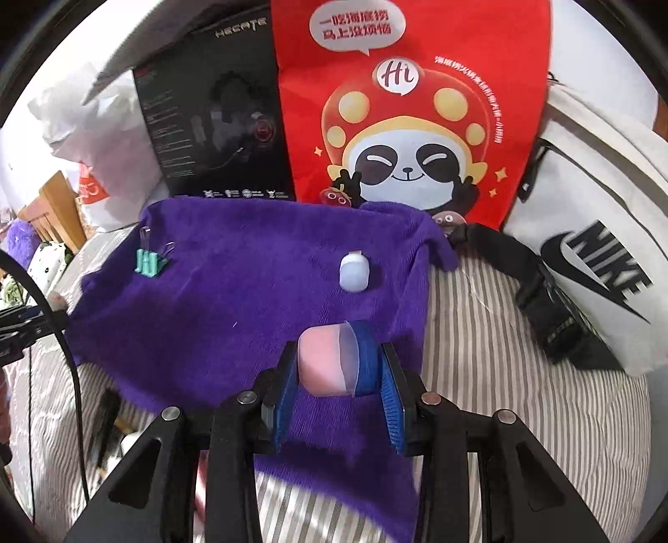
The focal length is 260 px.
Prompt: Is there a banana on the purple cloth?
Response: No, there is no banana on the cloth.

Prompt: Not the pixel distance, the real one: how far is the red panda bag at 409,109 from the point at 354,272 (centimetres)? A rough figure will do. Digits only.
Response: 14

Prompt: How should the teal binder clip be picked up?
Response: Grip it gently by its teal body, without snagging the cloth.

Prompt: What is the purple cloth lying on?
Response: A striped bed sheet

